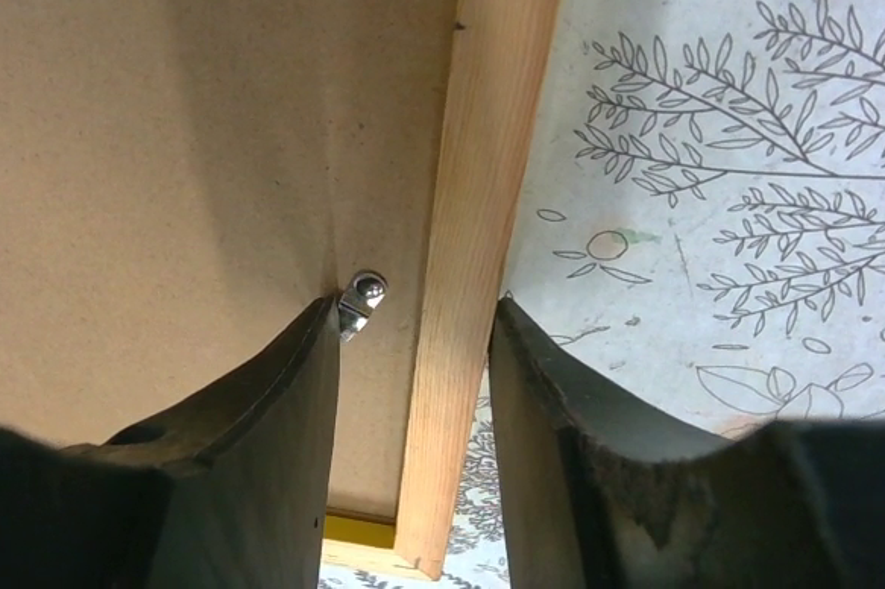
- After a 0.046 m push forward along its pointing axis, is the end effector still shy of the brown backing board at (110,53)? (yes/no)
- no
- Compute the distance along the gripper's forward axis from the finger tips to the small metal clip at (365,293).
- around 0.006 m
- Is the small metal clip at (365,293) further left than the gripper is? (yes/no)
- yes
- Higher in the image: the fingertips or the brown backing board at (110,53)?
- the brown backing board at (110,53)
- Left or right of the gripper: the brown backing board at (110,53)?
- left
